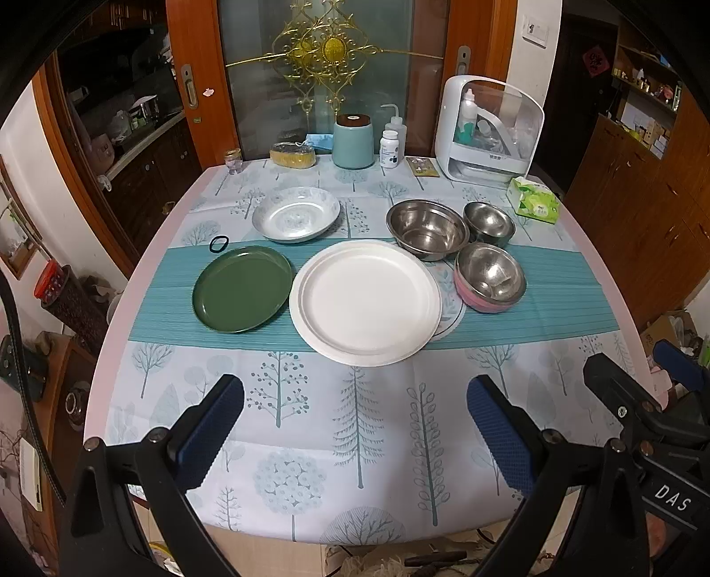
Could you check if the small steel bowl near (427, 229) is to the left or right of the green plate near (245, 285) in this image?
right
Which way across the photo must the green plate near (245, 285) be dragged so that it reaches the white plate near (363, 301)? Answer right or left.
right
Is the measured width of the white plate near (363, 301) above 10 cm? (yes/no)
yes
